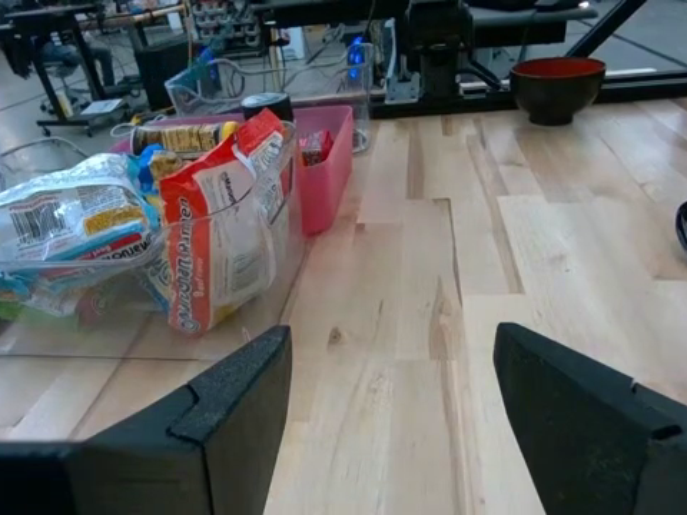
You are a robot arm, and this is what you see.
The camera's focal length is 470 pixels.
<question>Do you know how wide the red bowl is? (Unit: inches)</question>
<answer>3.9 in</answer>
